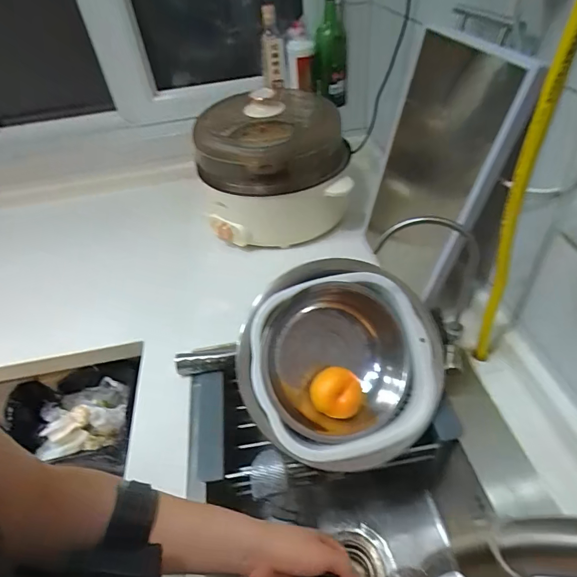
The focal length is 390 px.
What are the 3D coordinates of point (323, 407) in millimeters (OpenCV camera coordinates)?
(52, 176, 584)

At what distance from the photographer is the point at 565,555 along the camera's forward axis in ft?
0.529

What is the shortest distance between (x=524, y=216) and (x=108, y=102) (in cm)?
102.9

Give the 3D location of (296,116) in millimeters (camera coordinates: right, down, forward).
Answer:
(17, -353, 812)

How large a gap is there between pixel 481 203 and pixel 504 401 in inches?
11.45

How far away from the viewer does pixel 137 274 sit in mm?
1075

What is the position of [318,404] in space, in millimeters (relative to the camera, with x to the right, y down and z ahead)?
(45, 174, 588)

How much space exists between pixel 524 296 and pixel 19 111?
4.040 ft

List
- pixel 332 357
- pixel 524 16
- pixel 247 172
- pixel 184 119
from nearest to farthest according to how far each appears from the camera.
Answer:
pixel 524 16
pixel 332 357
pixel 247 172
pixel 184 119

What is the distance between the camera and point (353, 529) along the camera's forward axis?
2.123 ft

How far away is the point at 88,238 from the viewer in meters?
1.080

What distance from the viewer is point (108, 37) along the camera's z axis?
944 mm

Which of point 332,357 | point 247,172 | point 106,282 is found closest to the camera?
point 332,357

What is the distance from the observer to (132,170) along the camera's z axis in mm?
1050

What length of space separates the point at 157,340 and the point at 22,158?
0.596 metres

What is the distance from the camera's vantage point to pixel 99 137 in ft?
3.501

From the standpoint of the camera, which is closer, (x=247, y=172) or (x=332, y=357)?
(x=332, y=357)

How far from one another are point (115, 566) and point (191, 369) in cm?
34.9

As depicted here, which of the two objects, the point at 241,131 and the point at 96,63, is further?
the point at 96,63

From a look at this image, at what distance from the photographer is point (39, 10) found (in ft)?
2.977

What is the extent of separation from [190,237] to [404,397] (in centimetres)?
61.5

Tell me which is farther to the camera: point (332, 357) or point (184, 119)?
point (184, 119)

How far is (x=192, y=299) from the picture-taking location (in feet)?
3.435
